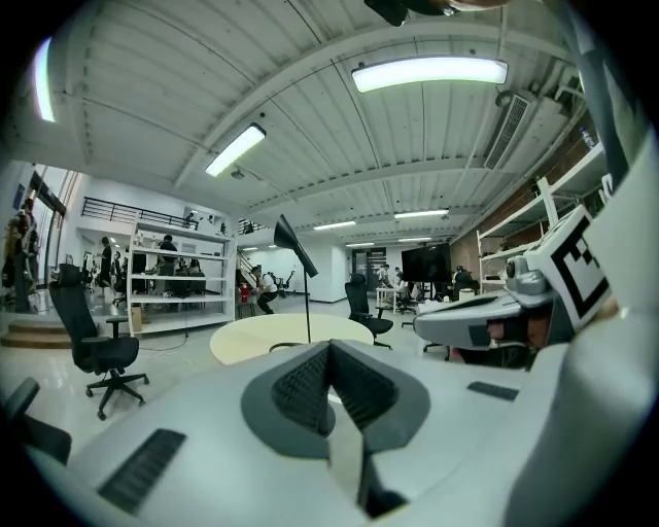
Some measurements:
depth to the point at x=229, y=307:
3.2 metres
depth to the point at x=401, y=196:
3.3 metres
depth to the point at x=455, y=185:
2.5 metres
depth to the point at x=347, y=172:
2.6 metres
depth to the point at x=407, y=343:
2.4 metres
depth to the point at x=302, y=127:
1.6 metres
